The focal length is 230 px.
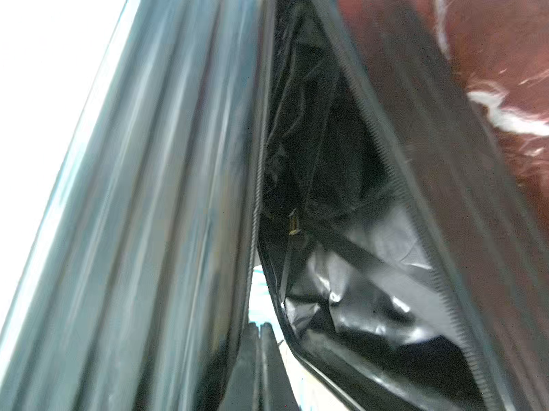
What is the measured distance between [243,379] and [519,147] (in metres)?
0.236

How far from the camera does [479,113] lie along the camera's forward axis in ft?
0.607

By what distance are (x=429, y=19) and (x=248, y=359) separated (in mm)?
293

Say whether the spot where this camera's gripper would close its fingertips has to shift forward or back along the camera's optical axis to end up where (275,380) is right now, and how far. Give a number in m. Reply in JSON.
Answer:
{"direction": "back", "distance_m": 0.029}

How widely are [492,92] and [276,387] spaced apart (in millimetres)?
245

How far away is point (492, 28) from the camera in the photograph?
18.2 cm

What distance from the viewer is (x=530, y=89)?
17.1cm

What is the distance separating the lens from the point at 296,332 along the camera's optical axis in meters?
0.455

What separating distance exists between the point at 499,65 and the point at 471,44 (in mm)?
28

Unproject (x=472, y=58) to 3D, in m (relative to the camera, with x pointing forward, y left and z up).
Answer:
(0.197, -0.158, 0.110)

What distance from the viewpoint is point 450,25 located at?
206 millimetres

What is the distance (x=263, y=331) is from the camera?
8.7 centimetres

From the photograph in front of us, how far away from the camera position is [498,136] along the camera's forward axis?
192 millimetres

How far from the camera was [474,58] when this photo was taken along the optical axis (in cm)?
19.5

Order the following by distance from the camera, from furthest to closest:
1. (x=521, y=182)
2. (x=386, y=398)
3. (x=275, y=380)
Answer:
1. (x=386, y=398)
2. (x=521, y=182)
3. (x=275, y=380)

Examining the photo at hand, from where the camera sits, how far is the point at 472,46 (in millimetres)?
195

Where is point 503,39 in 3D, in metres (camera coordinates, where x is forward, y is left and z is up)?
(0.178, -0.164, 0.112)

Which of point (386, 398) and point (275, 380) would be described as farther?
point (386, 398)

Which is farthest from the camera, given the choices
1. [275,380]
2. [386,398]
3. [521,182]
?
[386,398]

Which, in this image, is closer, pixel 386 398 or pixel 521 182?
pixel 521 182

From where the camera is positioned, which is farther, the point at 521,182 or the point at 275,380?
the point at 521,182

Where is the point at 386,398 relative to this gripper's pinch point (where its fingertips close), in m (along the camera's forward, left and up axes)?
(0.138, -0.114, -0.124)

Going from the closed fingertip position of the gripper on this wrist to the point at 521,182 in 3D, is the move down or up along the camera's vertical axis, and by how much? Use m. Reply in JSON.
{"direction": "up", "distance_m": 0.066}

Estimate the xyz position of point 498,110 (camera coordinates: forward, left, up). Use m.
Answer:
(0.189, -0.169, 0.068)

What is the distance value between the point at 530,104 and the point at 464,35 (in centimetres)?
7.3
